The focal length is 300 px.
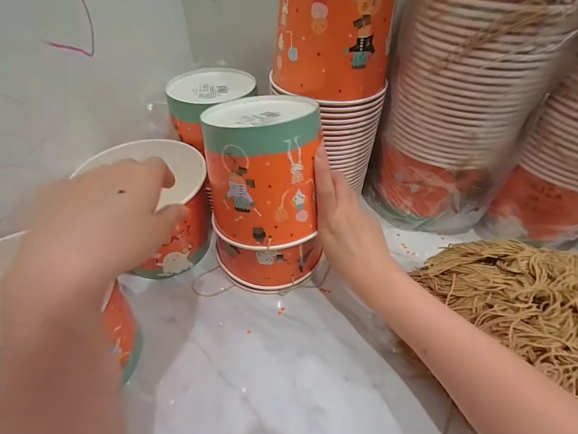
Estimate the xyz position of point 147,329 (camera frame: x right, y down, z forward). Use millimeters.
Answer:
(-175, 138, 368)

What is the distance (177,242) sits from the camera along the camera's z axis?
377 millimetres

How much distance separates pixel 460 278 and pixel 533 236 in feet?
0.613

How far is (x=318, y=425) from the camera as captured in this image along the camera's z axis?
30.4 cm

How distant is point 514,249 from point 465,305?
8.6 centimetres

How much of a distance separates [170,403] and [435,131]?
17.03 inches

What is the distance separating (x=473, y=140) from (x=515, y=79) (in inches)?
2.97

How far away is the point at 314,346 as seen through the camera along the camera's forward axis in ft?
1.171

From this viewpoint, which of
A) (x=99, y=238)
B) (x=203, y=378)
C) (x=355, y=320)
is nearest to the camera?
(x=99, y=238)

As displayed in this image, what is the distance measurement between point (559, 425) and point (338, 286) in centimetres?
24.5

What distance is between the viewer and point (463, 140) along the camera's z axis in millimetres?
360

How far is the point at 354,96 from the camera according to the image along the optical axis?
14.51 inches

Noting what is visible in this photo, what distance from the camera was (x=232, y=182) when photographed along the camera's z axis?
31.2 cm

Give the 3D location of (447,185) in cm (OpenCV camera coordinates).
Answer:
(21.6, -4.3, 40.7)

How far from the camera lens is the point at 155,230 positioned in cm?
21.3

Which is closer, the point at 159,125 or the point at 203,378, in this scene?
the point at 203,378

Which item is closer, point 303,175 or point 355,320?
point 303,175

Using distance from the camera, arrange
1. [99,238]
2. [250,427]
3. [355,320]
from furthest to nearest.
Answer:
[355,320], [250,427], [99,238]

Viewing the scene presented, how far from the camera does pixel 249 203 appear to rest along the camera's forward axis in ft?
1.036

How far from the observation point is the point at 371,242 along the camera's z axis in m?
0.326

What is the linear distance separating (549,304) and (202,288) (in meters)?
0.391

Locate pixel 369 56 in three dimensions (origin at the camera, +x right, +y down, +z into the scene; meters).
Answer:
(0.094, -0.186, 0.346)

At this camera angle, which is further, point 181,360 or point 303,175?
point 181,360
